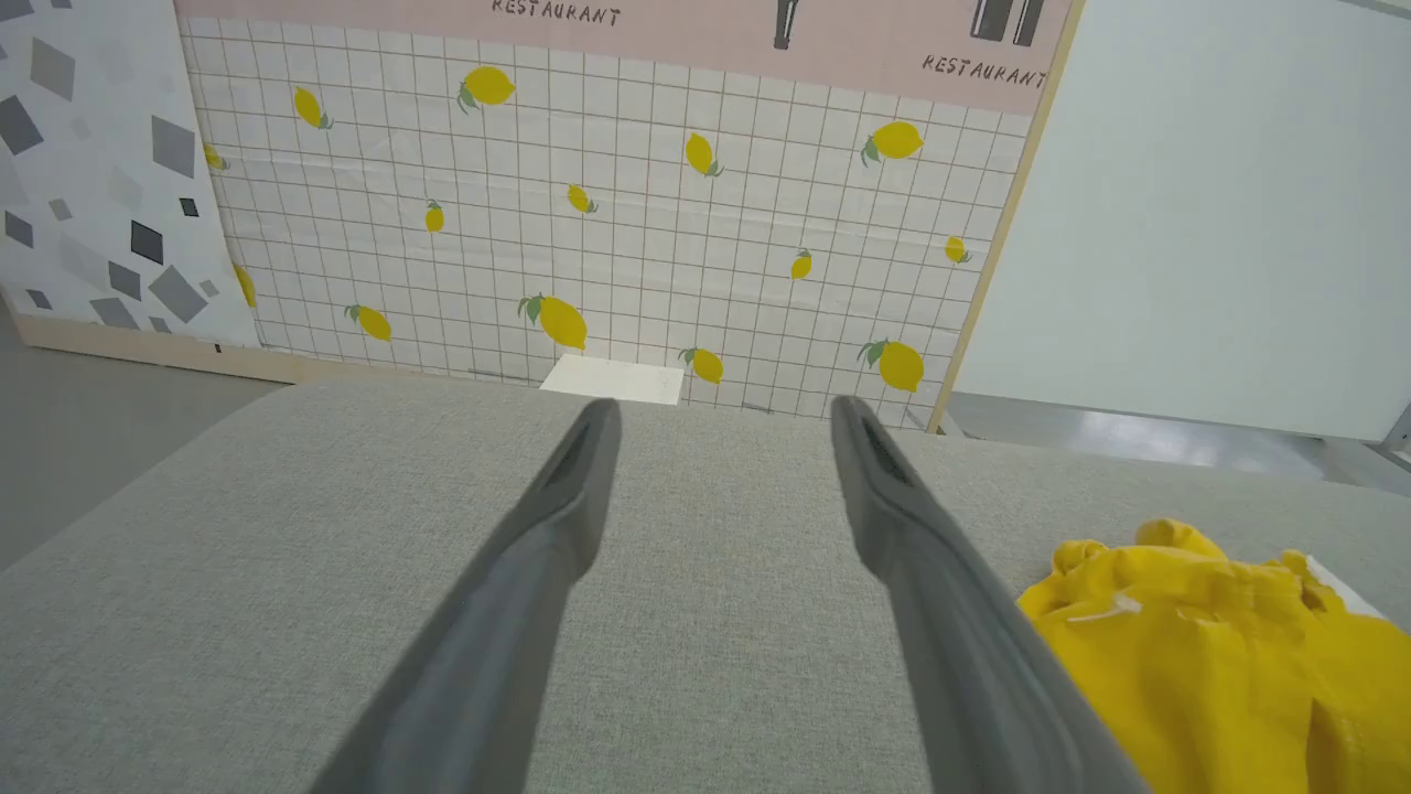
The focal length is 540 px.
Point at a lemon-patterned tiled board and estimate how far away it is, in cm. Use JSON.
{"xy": [507, 205], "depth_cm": 82.7}
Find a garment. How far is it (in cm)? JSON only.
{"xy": [1241, 682], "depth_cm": 17.3}
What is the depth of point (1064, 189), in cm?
94.3
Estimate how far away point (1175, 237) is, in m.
0.971
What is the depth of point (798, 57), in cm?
72.2
